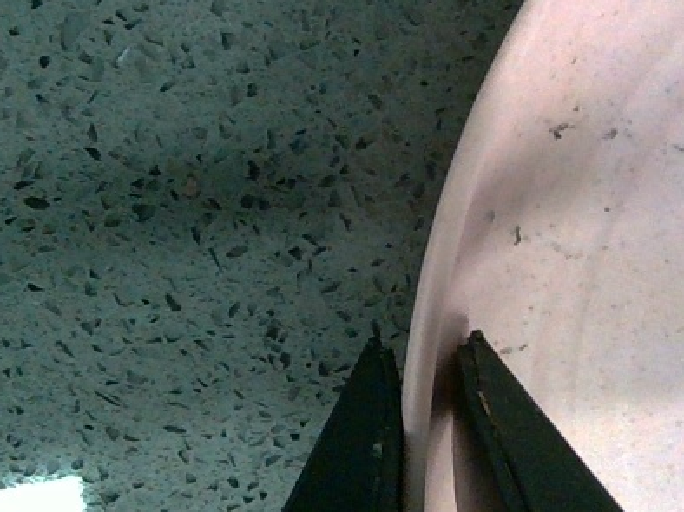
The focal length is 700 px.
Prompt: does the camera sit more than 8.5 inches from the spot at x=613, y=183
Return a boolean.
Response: False

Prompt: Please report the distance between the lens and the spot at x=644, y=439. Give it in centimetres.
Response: 11.7

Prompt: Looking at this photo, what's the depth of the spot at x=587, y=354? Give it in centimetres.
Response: 11.3

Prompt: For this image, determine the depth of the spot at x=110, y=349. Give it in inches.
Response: 4.3

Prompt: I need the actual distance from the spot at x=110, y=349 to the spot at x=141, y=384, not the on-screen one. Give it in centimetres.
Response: 0.7

